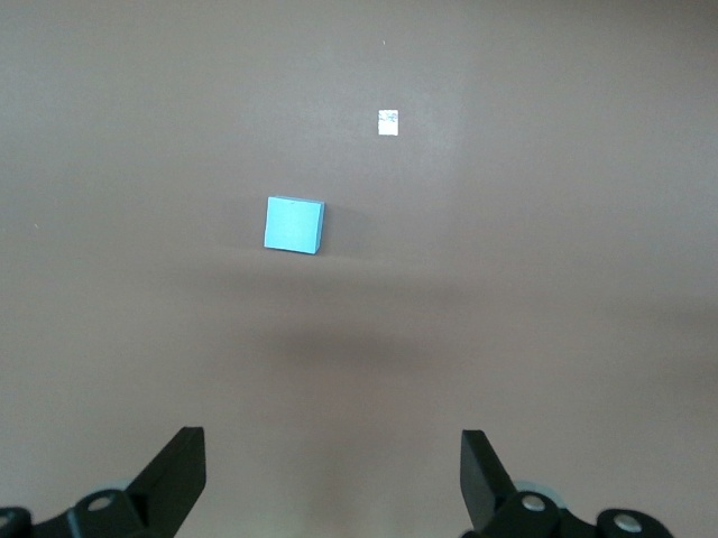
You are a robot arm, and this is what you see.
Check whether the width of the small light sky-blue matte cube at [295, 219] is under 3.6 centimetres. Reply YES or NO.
NO

